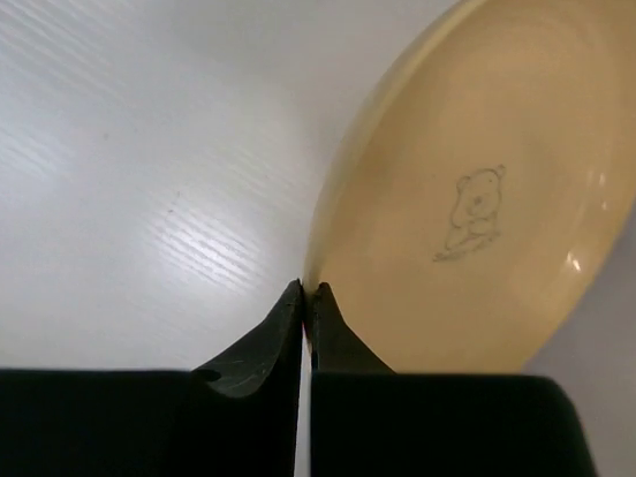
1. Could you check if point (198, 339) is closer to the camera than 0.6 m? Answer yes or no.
yes
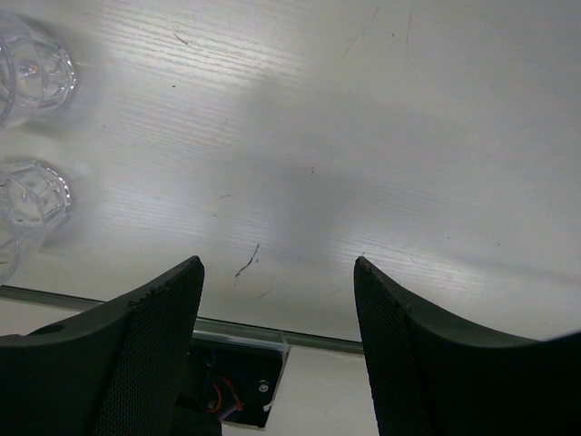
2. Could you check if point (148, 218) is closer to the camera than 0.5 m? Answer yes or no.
yes
